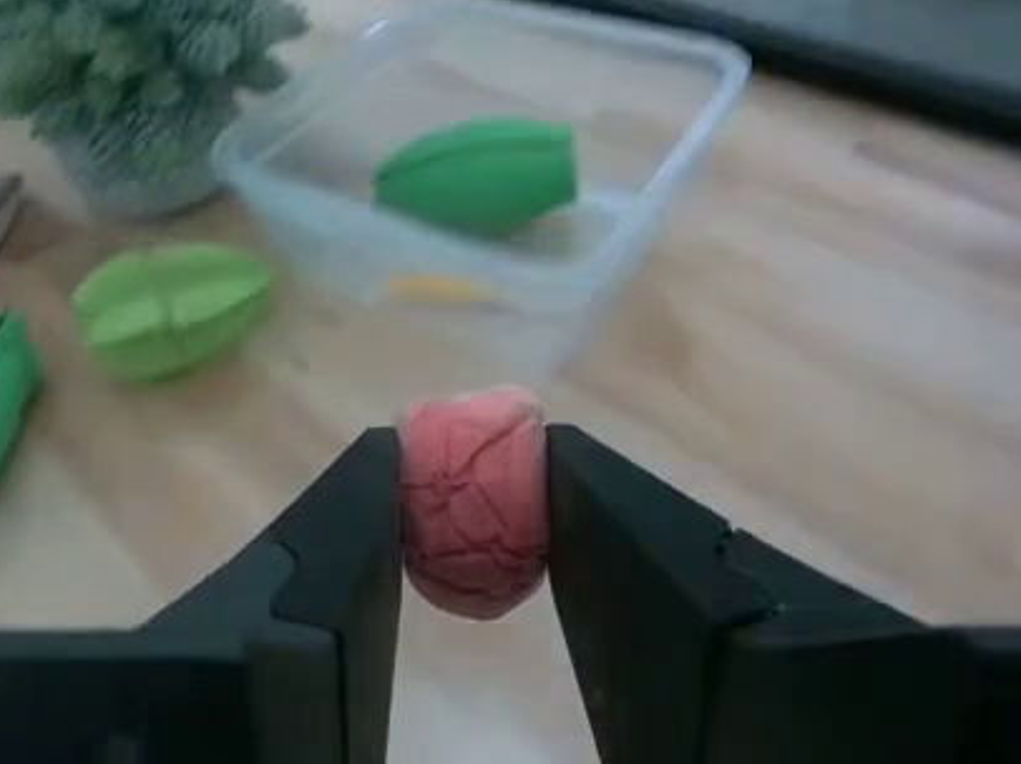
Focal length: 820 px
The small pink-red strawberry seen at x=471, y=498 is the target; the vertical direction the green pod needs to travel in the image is down.
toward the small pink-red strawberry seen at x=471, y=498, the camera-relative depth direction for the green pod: closer
